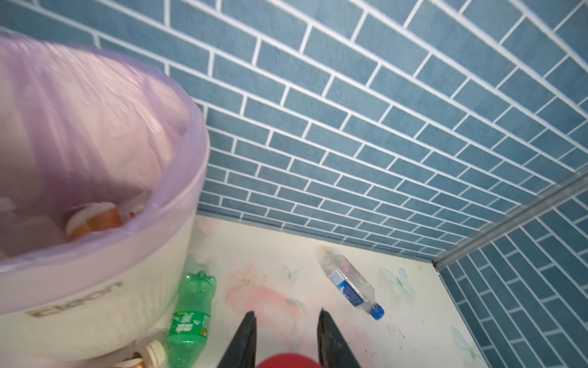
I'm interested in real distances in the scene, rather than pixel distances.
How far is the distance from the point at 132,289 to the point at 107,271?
0.059m

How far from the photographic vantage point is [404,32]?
30.3cm

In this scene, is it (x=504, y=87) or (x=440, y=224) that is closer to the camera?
(x=504, y=87)

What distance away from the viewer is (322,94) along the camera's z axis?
0.359 m

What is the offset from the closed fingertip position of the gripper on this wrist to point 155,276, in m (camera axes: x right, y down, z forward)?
(-0.132, 0.020, 0.116)

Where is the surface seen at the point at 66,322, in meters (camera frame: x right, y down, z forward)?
(-0.186, 0.095, 0.173)

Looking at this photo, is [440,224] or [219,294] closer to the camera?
[219,294]

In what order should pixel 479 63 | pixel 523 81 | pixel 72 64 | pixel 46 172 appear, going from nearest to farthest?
pixel 72 64, pixel 46 172, pixel 479 63, pixel 523 81

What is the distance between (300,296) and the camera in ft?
1.594

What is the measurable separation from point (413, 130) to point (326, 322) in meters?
0.448

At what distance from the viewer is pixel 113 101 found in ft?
0.897

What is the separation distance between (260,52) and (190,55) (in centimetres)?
10.6

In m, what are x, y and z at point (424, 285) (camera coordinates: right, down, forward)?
(0.457, 0.259, 0.680)

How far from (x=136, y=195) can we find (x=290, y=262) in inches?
14.22

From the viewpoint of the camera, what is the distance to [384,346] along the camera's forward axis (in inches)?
19.29

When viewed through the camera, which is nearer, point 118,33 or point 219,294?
point 118,33

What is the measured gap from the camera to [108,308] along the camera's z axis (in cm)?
19.2

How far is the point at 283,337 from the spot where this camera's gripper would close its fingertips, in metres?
0.381

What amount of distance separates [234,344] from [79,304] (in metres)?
0.169

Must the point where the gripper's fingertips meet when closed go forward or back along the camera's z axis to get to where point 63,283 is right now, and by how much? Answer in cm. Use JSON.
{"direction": "forward", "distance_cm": 3.5}

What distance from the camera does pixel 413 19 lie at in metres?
0.293

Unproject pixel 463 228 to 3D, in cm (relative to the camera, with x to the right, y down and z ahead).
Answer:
(58.0, 8.3, 67.2)

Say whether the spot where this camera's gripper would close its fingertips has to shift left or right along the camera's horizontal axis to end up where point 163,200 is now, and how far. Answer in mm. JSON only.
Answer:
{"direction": "left", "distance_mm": 89}

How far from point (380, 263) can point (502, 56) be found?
52.2 cm

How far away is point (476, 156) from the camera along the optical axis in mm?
471

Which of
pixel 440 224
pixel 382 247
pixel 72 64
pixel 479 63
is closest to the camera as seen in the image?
pixel 72 64

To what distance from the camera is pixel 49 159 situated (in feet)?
0.921
